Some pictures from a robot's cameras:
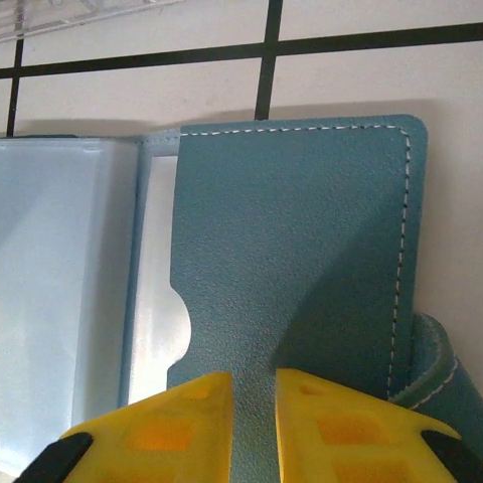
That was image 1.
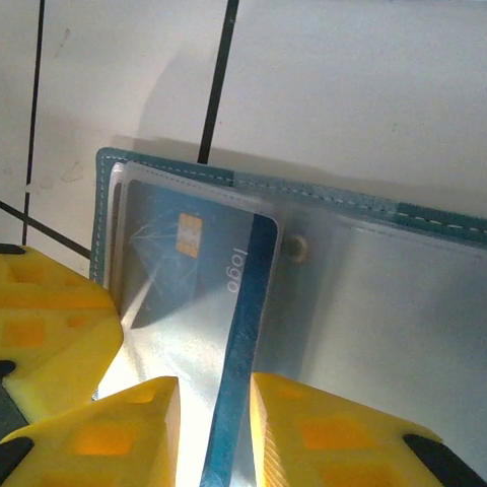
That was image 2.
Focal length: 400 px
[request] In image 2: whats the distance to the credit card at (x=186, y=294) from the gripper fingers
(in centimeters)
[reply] 3.2 cm.
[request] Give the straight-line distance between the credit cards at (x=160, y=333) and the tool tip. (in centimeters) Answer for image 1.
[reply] 3.1 cm.
